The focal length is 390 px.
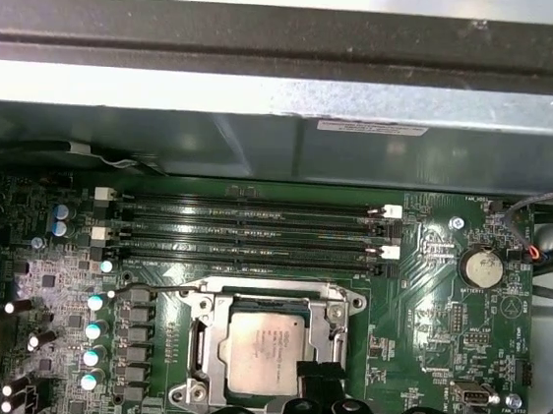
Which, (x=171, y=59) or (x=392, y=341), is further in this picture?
(x=392, y=341)

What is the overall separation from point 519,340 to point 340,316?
10.0 centimetres

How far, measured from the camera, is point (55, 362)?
21.1 cm

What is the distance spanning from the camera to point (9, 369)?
211mm

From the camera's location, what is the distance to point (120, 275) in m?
0.21

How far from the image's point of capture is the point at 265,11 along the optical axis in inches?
2.54

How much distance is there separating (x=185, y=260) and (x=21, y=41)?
0.511 ft

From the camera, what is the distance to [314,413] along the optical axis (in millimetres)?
104

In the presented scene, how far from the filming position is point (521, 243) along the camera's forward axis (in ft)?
0.63

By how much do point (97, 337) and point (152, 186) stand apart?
0.285 feet

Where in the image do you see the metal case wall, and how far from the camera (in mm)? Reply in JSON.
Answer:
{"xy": [300, 110], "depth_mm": 66}

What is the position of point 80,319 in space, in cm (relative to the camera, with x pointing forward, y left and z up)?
(21.1, 10.6, -6.1)

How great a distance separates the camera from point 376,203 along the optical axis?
21.0 centimetres

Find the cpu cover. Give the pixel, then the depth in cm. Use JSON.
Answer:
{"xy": [272, 295], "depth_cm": 20.8}

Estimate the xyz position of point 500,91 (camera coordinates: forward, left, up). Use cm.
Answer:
(6.5, -3.8, 2.0)

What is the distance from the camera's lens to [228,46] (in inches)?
2.55

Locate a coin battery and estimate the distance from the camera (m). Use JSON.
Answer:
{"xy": [482, 264], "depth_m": 0.202}

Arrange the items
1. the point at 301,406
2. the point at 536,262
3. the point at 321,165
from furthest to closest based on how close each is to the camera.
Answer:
the point at 536,262, the point at 321,165, the point at 301,406

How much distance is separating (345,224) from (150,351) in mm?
125

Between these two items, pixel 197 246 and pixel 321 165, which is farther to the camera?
pixel 197 246
